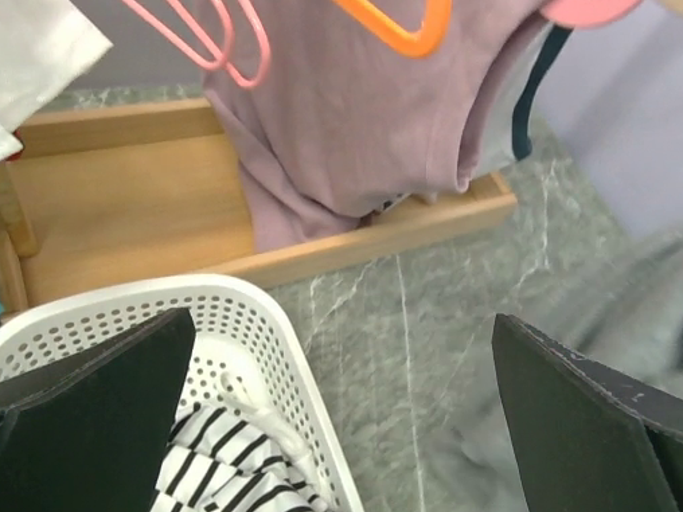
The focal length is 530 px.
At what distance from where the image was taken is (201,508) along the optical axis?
0.361 meters

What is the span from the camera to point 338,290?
58.8 cm

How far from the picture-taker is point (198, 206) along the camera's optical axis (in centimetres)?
59.5

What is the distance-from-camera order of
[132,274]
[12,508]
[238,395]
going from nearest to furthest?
1. [12,508]
2. [238,395]
3. [132,274]

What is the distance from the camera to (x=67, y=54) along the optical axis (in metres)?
0.274

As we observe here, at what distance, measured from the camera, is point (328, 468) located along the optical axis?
1.339ft

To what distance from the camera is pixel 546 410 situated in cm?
10.3

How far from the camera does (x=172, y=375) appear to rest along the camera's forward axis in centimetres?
13.6

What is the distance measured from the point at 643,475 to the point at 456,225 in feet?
1.953

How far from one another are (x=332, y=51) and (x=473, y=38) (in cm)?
13.3

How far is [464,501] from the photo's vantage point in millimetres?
495

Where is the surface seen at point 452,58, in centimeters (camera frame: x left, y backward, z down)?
(-7.2, -33.9, -12.8)

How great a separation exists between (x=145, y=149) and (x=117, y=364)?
561 millimetres

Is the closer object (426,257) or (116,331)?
(116,331)

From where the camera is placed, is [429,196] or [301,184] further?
[429,196]

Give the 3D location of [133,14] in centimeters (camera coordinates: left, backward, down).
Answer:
(23.6, -60.6, -27.5)

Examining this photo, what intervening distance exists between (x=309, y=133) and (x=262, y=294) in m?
0.158

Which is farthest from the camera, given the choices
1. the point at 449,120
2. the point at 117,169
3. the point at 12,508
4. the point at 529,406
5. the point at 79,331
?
the point at 117,169

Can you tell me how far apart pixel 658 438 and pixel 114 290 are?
43.1 cm

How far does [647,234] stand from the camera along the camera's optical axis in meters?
0.772

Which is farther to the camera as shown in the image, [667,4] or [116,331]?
[116,331]

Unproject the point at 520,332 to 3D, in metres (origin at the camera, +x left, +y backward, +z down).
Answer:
(-0.043, -0.123, 0.018)

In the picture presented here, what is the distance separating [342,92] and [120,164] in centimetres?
30.0
